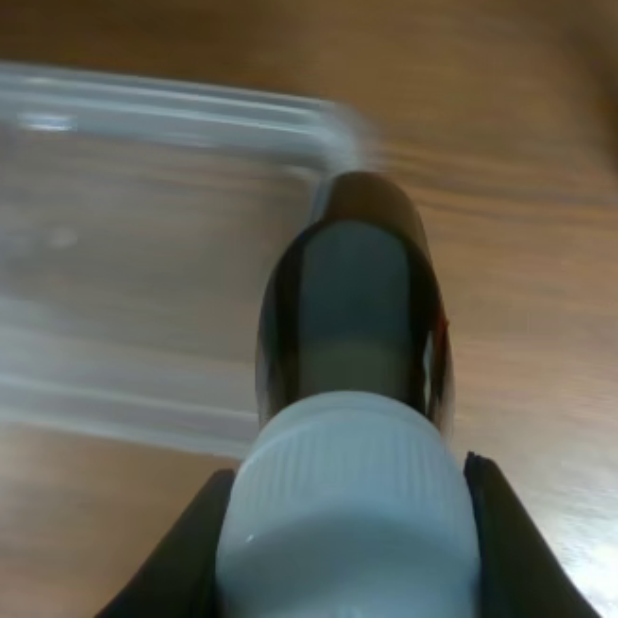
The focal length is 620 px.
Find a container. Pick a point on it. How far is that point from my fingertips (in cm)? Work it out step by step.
Where the fingertips would meet: at (312, 501), depth ≈ 9.5 cm
Container: at (6, 229), depth ≈ 33.7 cm
Ahead = object depth - fingertip depth = 33.7 - 9.5 = 24.2 cm
Right of the fingertips ≈ -16.9 cm
Down from the fingertips ≈ -6.0 cm
Straight-line distance = √(ahead² + right² + down²) = √(24.2² + (-16.9)² + (-6.0)²) = 30.1 cm
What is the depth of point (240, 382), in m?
0.330
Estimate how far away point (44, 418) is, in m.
0.344
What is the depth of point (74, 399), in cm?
34.1
